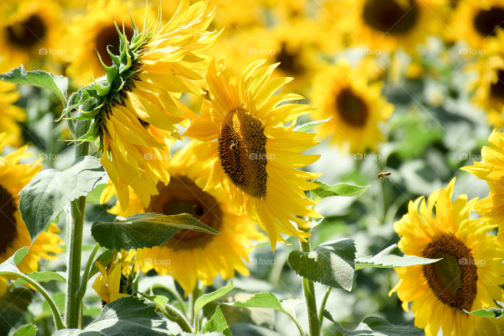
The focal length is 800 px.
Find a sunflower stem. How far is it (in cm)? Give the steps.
Location: (75, 243)
Edge pixels: (71, 326), (82, 120)
Size in the image = √((82 − 71)² + (326 − 120)²) = 206 px
Actual size ≈ 21.1 cm
Distance = focal length × actual size / size in the image = 800 × 21.1 / 206 = 81.9 cm
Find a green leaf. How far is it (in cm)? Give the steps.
Location: (144, 230)
Edge pixels: (93, 235), (218, 231)
Size in the image = √((218 − 93)² + (235 − 231)²) = 125 px
Actual size ≈ 12.4 cm
Distance = focal length × actual size / size in the image = 800 × 12.4 / 125 = 79.4 cm
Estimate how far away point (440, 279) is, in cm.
95.5
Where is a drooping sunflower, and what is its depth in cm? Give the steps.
Location: (256, 147)
Edge pixels: (222, 61), (301, 239)
Size in the image = √((301 − 222)² + (239 − 61)²) = 195 px
Actual size ≈ 21.1 cm
Distance = focal length × actual size / size in the image = 800 × 21.1 / 195 = 86.6 cm
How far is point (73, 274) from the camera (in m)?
0.818
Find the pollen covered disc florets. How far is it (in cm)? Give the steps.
Location: (243, 151)
Edge pixels: (235, 108), (254, 197)
Size in the image = √((254 − 235)² + (197 − 108)²) = 91 px
Actual size ≈ 9.9 cm
Distance = focal length × actual size / size in the image = 800 × 9.9 / 91 = 87.0 cm
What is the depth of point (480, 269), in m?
0.908
